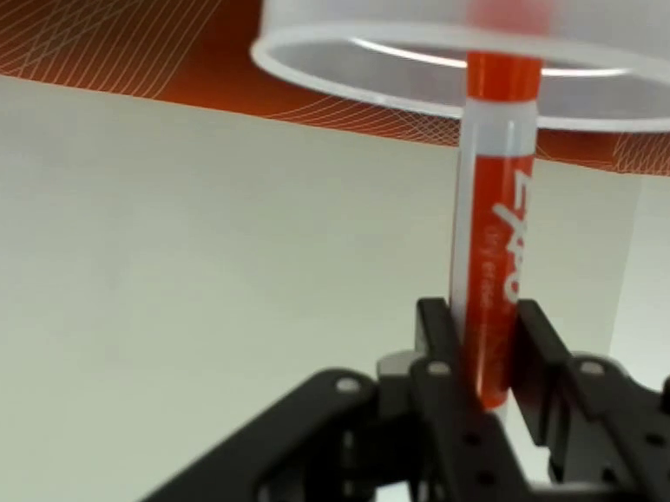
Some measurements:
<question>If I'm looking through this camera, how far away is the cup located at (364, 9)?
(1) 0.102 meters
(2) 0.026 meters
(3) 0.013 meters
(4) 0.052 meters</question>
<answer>1</answer>
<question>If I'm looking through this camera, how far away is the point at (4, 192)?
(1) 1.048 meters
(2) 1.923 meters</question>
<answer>1</answer>
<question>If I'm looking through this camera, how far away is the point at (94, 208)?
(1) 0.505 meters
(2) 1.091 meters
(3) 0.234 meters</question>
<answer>2</answer>
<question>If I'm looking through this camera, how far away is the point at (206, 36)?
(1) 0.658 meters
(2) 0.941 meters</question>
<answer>2</answer>
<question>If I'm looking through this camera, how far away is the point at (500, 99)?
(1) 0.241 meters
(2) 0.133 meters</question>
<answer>2</answer>
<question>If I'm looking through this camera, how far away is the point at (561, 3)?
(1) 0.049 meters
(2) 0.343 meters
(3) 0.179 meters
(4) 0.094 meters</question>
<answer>4</answer>
